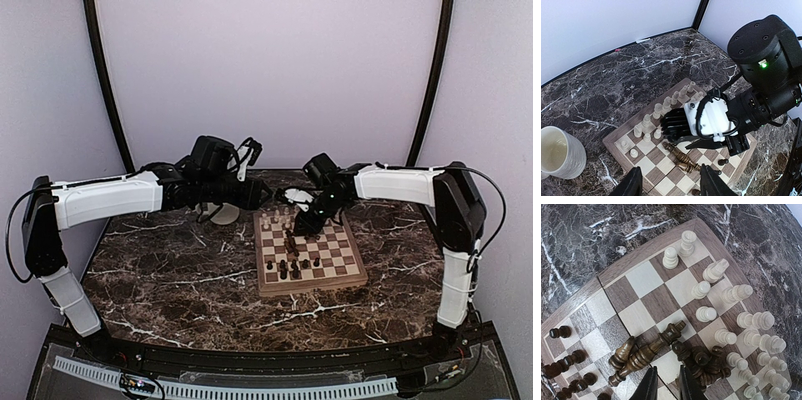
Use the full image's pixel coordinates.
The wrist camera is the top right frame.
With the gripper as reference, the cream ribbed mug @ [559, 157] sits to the left.
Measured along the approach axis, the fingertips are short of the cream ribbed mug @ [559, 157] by ninety-two millimetres.
